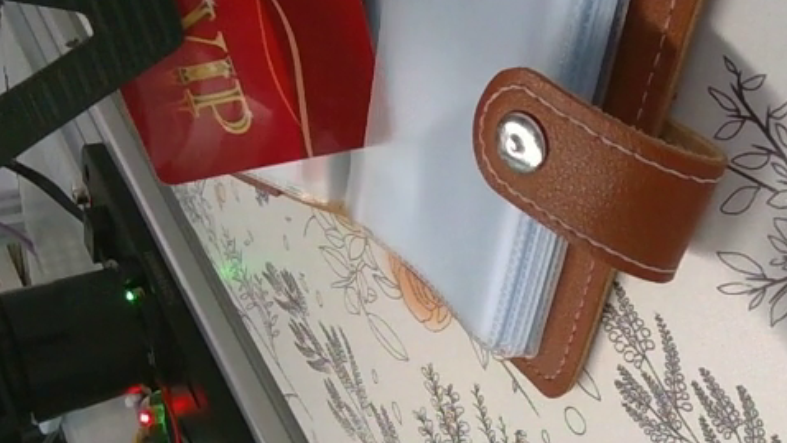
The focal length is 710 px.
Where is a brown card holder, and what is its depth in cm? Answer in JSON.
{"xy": [621, 185], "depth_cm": 10.2}
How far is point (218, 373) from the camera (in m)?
0.31
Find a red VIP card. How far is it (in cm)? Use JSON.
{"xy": [252, 102], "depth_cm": 15.1}
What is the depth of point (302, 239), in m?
0.23
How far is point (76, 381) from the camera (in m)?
0.31
